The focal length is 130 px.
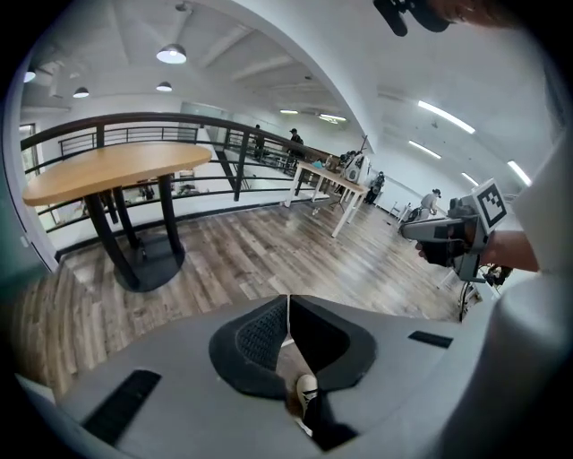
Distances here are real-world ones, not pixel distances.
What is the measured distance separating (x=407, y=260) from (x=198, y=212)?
345.7 centimetres

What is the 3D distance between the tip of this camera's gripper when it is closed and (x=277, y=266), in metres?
1.045

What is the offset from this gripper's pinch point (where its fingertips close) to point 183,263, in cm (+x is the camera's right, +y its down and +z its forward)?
(-78.0, 19.4, 72.3)

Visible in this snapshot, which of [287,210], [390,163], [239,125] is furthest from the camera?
[390,163]

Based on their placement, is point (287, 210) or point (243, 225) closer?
point (243, 225)

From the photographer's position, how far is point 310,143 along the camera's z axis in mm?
5921

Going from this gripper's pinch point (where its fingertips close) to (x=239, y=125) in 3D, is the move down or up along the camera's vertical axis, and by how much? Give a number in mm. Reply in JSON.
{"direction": "up", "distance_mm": 1132}

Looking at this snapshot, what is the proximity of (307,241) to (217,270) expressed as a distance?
3.364 ft

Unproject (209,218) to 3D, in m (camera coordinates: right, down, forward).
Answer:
(-0.864, -0.123, 1.369)

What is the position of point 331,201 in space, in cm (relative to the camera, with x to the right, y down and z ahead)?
(120.2, -78.5, 363.1)

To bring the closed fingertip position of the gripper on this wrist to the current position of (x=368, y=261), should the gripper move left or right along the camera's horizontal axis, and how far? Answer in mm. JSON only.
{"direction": "right", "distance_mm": 1056}

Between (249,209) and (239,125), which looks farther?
(249,209)

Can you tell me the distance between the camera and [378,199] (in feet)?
18.970

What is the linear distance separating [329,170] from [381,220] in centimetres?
312.6

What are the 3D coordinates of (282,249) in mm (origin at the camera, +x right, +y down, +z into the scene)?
(-59, 200, 1326)

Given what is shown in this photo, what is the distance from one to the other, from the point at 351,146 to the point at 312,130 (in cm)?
205.3

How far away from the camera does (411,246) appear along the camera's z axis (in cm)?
294.7

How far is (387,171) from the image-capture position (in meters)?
5.231

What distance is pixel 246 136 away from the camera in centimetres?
129.9

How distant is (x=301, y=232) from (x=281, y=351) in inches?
51.44

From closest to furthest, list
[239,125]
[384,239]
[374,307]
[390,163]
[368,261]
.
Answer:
[374,307] → [239,125] → [368,261] → [384,239] → [390,163]

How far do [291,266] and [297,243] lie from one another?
1.245 feet

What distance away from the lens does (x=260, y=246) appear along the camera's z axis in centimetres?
125.8

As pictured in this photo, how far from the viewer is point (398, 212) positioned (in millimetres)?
5403

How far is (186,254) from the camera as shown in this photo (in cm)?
90.2

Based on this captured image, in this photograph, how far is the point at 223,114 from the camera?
4.815 m

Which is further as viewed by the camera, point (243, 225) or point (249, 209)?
point (249, 209)
